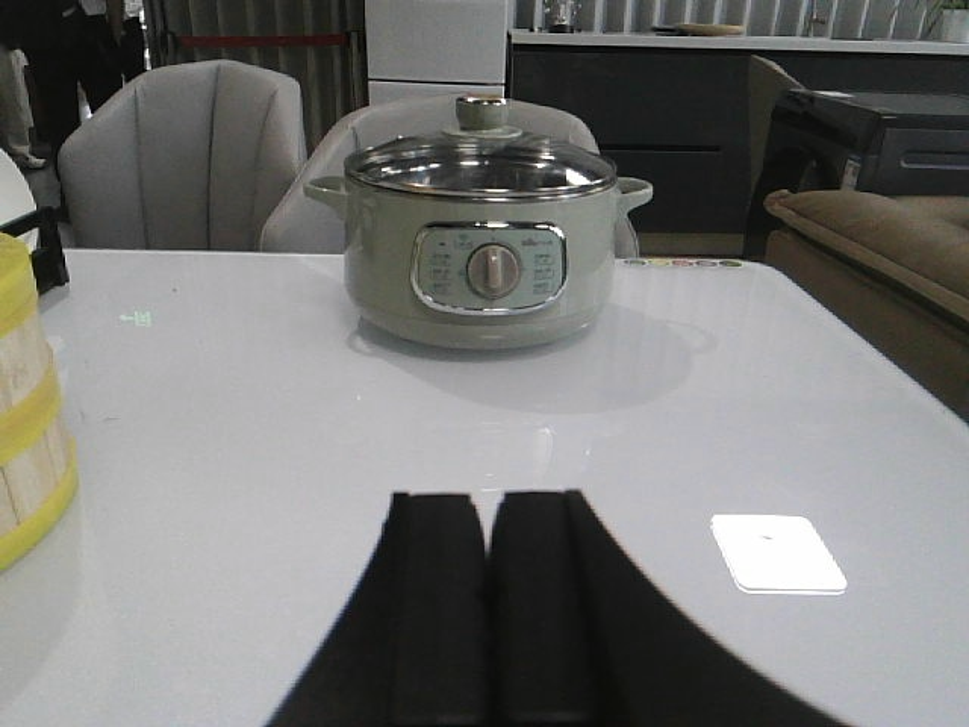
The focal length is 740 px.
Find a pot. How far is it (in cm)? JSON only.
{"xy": [479, 223], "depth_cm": 55.9}
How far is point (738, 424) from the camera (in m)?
0.535
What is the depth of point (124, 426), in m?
0.510
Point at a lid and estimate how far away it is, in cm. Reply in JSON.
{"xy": [553, 170], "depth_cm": 61.9}
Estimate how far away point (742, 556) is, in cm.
40.3
